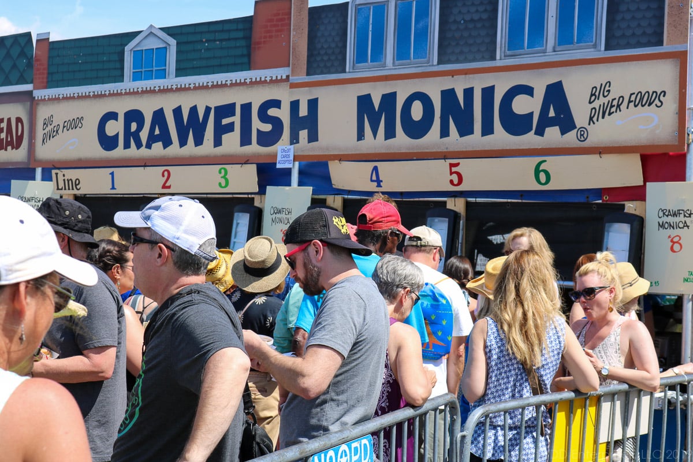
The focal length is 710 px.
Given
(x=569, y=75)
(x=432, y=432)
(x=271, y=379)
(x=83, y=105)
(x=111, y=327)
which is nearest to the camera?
(x=111, y=327)

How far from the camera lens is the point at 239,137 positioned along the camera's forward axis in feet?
35.2

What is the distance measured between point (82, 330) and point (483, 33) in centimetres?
814

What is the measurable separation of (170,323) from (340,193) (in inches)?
306

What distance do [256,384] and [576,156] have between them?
5.16 m

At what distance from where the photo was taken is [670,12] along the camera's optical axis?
7.81 meters

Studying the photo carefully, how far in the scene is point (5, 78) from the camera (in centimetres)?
1305

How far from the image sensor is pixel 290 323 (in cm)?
402

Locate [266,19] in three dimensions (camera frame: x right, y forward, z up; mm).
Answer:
(-1185, 10562, 3137)

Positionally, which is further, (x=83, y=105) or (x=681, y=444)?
(x=83, y=105)

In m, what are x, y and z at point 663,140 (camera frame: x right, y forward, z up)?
(3.46, 7.77, 0.98)

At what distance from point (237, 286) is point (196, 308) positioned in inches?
125

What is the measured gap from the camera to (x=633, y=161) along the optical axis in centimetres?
799

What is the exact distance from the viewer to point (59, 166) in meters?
12.4

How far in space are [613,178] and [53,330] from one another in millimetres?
6727

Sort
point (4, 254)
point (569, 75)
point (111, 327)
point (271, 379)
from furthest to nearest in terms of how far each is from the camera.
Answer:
point (569, 75) → point (271, 379) → point (111, 327) → point (4, 254)

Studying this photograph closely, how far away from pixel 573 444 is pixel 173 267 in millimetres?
2532

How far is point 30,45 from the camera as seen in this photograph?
12789 millimetres

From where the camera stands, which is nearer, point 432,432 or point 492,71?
point 432,432

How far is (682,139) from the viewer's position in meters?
7.64

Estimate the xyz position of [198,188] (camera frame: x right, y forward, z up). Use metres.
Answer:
(-2.29, 11.06, 0.66)

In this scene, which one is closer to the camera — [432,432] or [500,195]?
[432,432]

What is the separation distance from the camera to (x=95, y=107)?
11992mm
